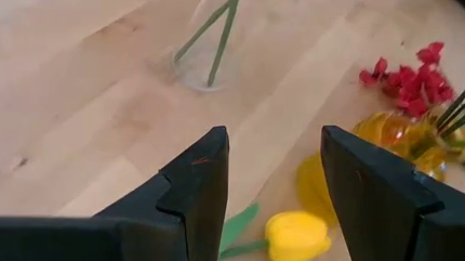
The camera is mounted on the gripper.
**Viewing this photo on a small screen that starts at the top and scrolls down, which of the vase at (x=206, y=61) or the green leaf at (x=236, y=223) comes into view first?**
The vase.

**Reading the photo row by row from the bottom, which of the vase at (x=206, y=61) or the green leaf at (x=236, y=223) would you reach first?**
The green leaf.

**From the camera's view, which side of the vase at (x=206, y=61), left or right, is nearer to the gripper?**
Right.

